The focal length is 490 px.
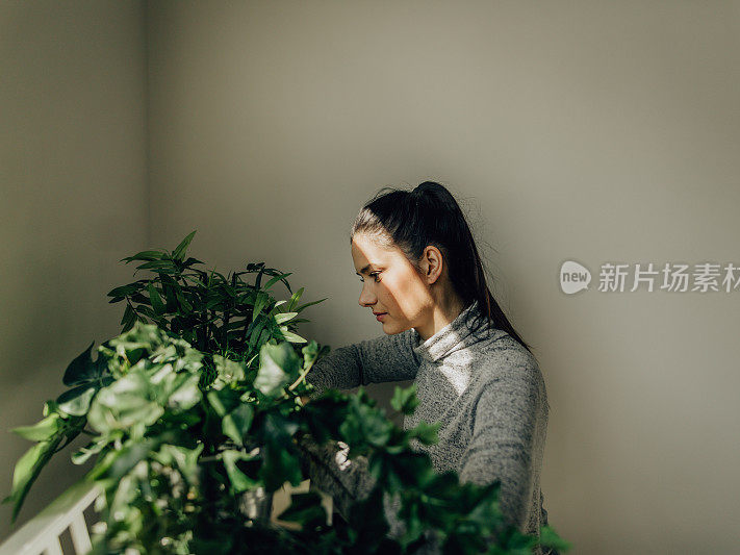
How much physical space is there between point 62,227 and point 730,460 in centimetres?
203

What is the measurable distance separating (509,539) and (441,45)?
1315 millimetres

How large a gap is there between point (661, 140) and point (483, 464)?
116cm

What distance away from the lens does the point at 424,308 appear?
1202mm

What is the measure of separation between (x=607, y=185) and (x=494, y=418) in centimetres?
88

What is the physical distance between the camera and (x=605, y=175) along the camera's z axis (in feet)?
4.77

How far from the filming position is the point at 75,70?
1.12 m

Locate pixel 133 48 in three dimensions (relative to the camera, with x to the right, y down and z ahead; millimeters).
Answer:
(-663, -643, 1383)

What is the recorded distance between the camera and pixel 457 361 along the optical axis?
47.3 inches

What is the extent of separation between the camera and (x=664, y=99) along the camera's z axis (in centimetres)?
142

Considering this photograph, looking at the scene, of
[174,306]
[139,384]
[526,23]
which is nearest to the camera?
[139,384]

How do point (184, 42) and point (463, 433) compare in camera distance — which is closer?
point (463, 433)

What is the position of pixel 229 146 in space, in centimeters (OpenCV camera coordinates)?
(-42, -40, 148)

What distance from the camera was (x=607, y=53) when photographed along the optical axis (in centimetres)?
141

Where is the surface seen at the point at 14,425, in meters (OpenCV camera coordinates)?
(-0.70, 0.29, 0.97)

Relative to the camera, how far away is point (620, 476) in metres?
1.59

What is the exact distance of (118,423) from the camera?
0.64 metres

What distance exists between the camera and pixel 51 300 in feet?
3.49

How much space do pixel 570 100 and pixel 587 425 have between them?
101 cm

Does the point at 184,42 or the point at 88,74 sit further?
the point at 184,42

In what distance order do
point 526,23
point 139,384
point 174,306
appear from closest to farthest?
point 139,384
point 174,306
point 526,23

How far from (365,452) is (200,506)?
0.23 meters

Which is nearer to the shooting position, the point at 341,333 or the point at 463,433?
the point at 463,433
